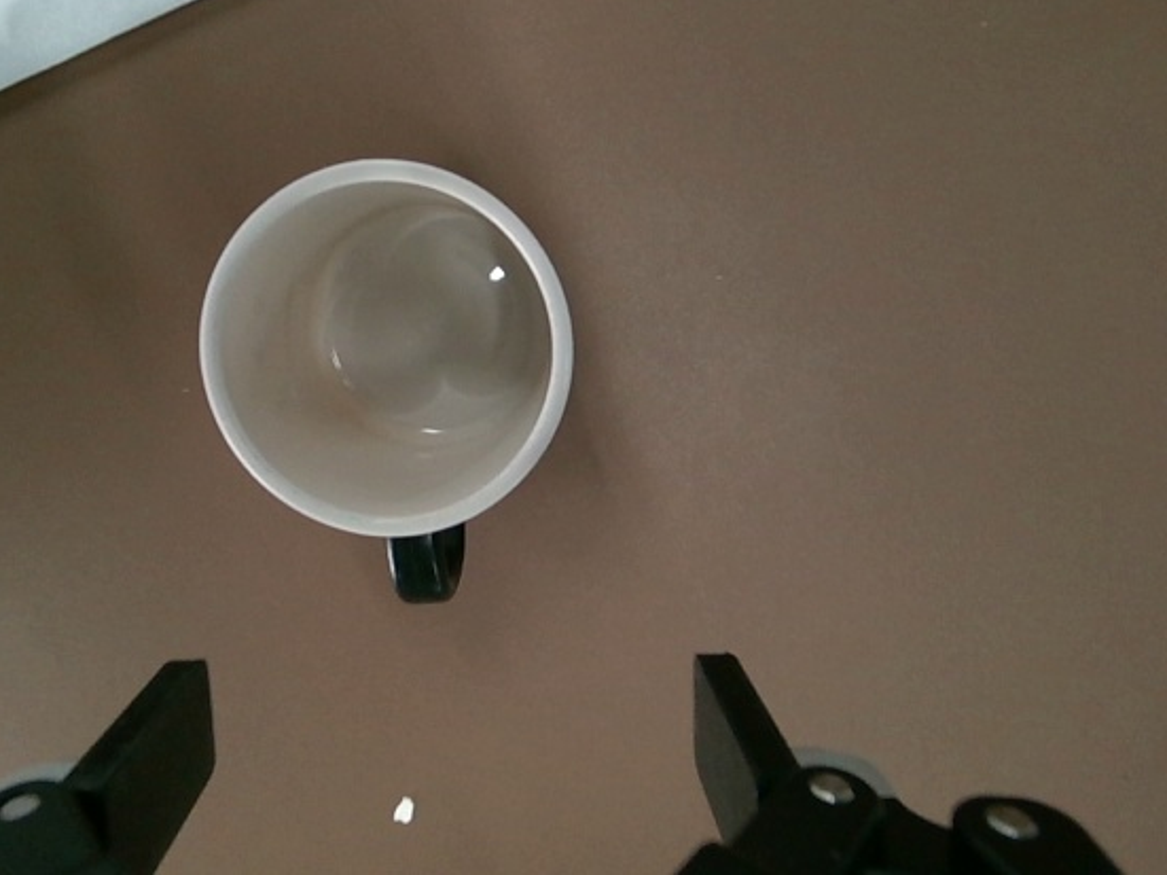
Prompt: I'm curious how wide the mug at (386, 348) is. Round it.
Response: About 0.10 m

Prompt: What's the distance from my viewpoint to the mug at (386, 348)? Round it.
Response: About 0.29 m

